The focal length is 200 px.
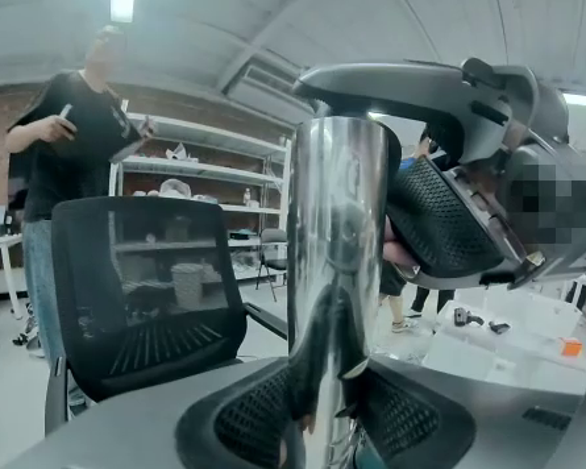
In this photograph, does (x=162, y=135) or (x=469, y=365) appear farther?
(x=162, y=135)

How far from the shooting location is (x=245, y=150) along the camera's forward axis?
120.73 inches

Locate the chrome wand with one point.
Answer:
(339,254)

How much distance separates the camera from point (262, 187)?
11.362 feet

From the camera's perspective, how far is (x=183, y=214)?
60.5 cm

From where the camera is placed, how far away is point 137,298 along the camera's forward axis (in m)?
0.45

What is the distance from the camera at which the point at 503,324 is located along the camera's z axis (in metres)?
0.78

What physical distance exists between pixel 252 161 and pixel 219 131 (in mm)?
1028

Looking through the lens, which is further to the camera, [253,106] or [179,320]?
[253,106]

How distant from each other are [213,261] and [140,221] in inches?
9.66

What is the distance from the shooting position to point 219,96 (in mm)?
2771

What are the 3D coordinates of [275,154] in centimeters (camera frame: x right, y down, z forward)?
(-28.7, -126.9, 314.6)

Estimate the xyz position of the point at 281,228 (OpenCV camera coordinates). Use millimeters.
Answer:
(-179, -91, 3006)

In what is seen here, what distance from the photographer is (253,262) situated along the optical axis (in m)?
3.14

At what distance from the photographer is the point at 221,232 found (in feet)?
2.18

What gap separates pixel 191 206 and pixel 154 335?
39.7 cm

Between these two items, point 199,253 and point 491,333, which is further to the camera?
point 491,333

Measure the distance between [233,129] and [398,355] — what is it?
3700mm
